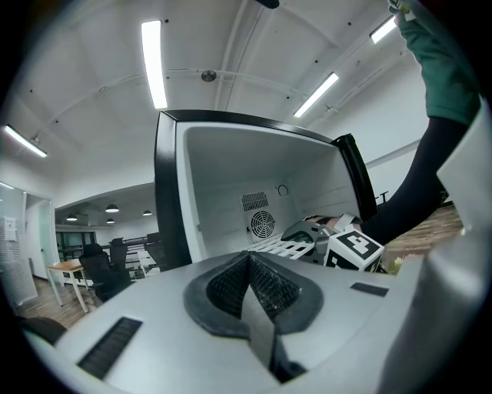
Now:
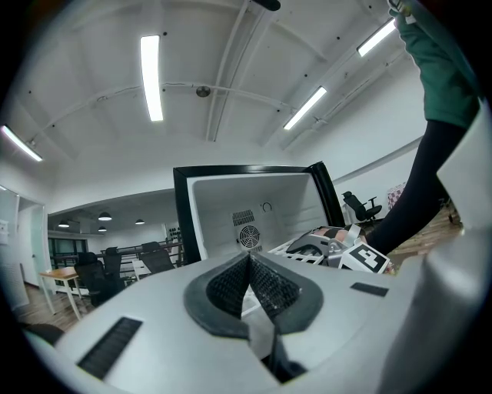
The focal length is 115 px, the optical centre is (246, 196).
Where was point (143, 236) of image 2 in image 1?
[151, 226]
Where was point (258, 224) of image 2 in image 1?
[273, 209]
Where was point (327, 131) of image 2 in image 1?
[338, 120]
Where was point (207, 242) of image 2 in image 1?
[211, 230]
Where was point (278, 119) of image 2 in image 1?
[288, 106]
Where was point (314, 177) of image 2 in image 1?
[342, 152]
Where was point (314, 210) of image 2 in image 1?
[342, 192]
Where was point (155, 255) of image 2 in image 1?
[160, 245]
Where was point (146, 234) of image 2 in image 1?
[154, 224]
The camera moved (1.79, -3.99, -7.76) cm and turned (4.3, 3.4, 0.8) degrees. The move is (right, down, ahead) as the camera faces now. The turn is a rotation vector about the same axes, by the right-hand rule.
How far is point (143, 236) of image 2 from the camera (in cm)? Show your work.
Match in image 1: (151, 226)
Lens distortion: too large to triangulate
Depth ~ 267.2 cm
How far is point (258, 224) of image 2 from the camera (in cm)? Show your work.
Match in image 1: (273, 209)
Lens distortion: small
Without the rotation = (273, 209) rotated by (-4.3, -3.4, -0.8) degrees = (266, 217)
Parallax in x = 266 - 258 = 8 px, too small to triangulate
Depth ~ 44.8 cm
